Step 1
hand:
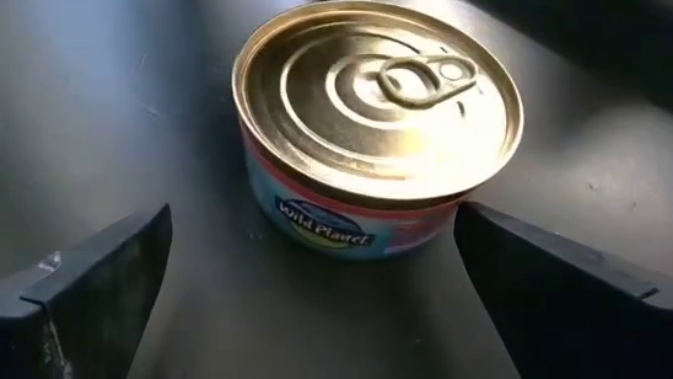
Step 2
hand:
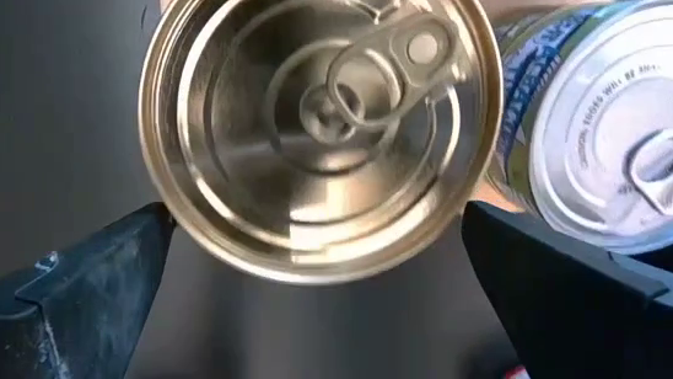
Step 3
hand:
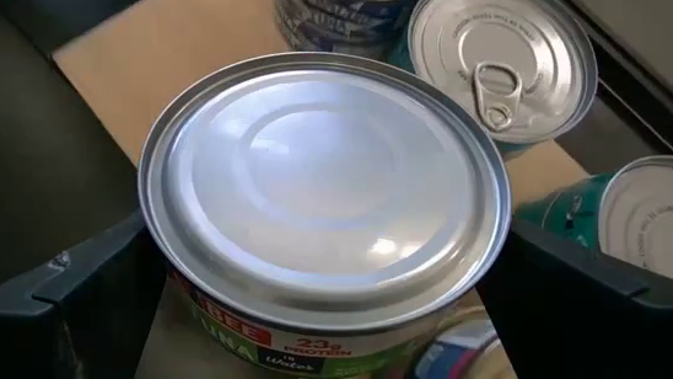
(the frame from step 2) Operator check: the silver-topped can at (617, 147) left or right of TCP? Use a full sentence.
Compared with the jaws, the silver-topped can at (617, 147) is off to the right.
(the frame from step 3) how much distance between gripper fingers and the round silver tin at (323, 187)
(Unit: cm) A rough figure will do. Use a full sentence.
From the end effector fingertips to the round silver tin at (323, 187) it is 2 cm.
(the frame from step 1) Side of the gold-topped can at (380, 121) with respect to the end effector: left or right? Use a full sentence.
The gold-topped can at (380, 121) is positioned to the gripper's right.
